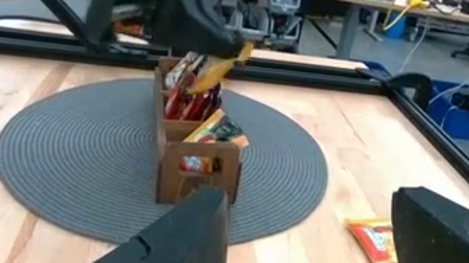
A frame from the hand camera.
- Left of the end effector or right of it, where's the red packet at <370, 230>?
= right
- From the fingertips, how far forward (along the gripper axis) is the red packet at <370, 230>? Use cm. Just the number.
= 28.3
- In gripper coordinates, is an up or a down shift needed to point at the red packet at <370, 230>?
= down
